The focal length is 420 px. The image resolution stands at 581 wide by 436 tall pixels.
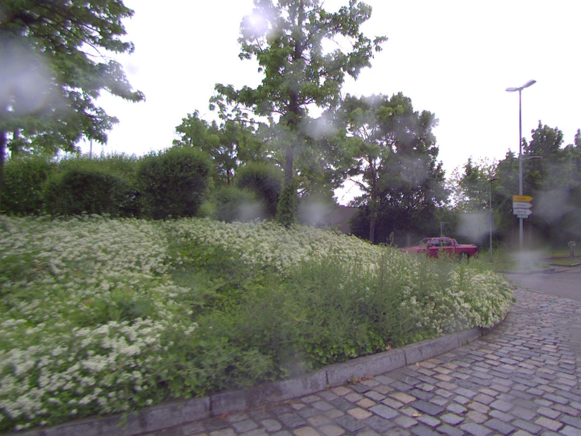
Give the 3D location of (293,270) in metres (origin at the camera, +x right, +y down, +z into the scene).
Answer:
(0.06, 0.69, 5.73)

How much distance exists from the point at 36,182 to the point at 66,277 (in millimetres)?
7444

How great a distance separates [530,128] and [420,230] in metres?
13.3

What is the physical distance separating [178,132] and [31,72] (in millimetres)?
11717

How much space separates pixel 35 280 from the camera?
4936 mm

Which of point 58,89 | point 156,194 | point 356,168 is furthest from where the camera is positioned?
point 356,168

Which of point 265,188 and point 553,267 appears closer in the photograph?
point 265,188

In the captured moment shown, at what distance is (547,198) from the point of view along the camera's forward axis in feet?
106

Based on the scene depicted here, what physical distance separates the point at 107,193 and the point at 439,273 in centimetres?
667

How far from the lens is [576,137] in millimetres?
39115

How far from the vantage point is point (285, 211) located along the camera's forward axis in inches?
374

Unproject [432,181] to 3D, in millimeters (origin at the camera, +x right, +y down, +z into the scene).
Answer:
(11837, -2949, 33579)

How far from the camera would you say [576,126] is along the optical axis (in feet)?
129

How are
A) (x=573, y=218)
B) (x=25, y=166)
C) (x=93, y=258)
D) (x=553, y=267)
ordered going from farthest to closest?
(x=573, y=218), (x=553, y=267), (x=25, y=166), (x=93, y=258)

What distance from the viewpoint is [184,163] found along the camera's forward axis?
10405 millimetres

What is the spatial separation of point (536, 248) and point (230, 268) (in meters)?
36.4

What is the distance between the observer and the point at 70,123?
22.0 feet

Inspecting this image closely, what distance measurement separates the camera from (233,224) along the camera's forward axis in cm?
821

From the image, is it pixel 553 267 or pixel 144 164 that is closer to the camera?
pixel 144 164

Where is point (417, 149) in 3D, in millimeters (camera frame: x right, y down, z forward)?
(8254, -4220, 26139)

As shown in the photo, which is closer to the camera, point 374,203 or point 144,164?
point 144,164

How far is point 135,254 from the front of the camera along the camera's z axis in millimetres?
5859

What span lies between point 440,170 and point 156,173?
98.6 feet
